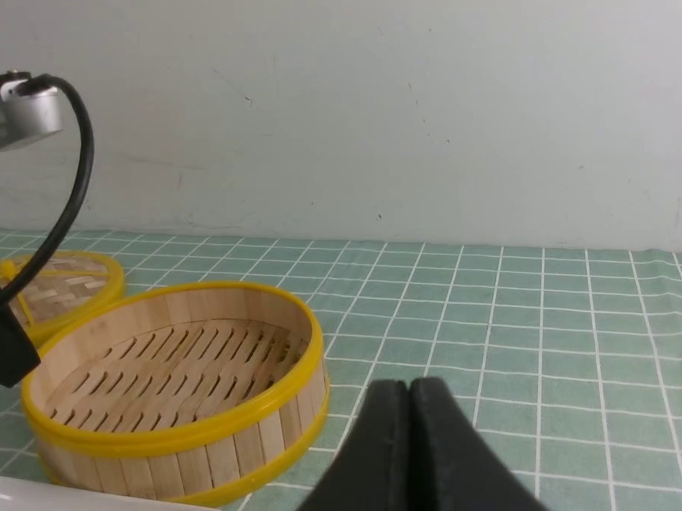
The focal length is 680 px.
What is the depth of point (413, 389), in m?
0.11
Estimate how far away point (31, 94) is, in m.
0.37
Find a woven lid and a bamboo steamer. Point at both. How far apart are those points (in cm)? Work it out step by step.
Woven lid: at (76, 285), depth ≈ 75.1 cm
Bamboo steamer: at (176, 386), depth ≈ 55.8 cm
Difference across the image ≈ 18.3 cm
Depth difference = 75.1 - 55.8 = 19.3 cm
Total distance = √(difference across the image² + depth difference²) = √(18.3² + 19.3²) = 26.6 cm
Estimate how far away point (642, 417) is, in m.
0.53
